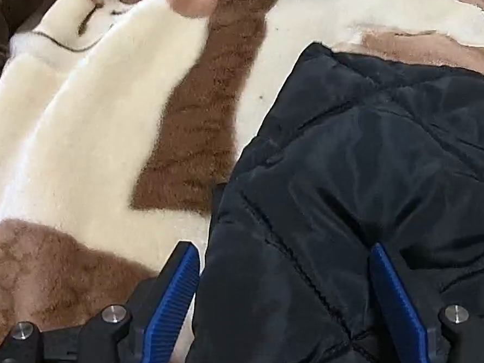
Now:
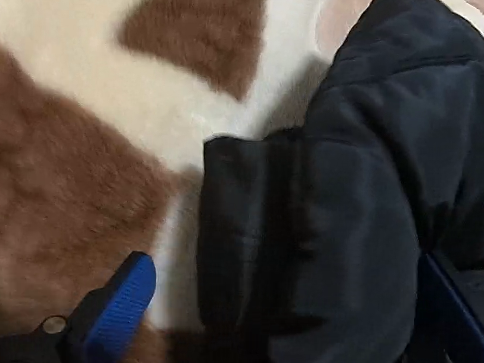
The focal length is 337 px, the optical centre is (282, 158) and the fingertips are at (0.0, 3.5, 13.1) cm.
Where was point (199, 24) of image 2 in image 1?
[184, 171]
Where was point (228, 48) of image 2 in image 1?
[209, 181]
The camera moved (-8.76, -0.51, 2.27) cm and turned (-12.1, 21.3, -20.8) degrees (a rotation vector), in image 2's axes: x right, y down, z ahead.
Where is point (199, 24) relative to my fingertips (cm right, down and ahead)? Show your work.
Match in image 1: (184, 171)
Lens distortion: large, but it mostly cancels out here
With the camera's turn undone = (184, 171) rotated by (12.1, -21.3, 20.8) degrees = (37, 24)
Shift in x = 37 - 199 = -162 px
Pixels from centre = 37 - 282 = -245 px
Depth = (focal length * move right - pixels from centre * move ahead) / shift = (337 * (-8.76) - (-245) * 2.27) / (-162) = (-2952.12 - (-556.15)) / (-162) = -2395.97 / (-162) = 14.8 cm
Right of the camera ≈ -3.9 cm
Down from the camera ≈ -6.4 cm
From the fingertips = (right, down, depth) - fingertips = (-3.9, -6.4, 14.8) - (0.0, 3.5, 13.1) = (-3.9, -9.9, 1.7) cm
Between the fingers? no
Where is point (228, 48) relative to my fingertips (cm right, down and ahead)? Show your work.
Match in image 1: (209, 181)
Lens distortion: small
With the camera's turn undone = (209, 181) rotated by (12.1, -21.3, 20.8) degrees = (68, 49)
Shift in x = 68 - 228 = -160 px
Pixels from centre = 68 - 282 = -214 px
Depth = (focal length * move right - pixels from centre * move ahead) / shift = (337 * (-8.76) - (-214) * 2.27) / (-160) = (-2952.12 - (-485.78)) / (-160) = -2466.34 / (-160) = 15.4 cm
Right of the camera ≈ -2.6 cm
Down from the camera ≈ -5.3 cm
From the fingertips = (right, down, depth) - fingertips = (-2.6, -5.3, 15.4) - (0.0, 3.5, 13.1) = (-2.6, -8.8, 2.3) cm
Between the fingers? no
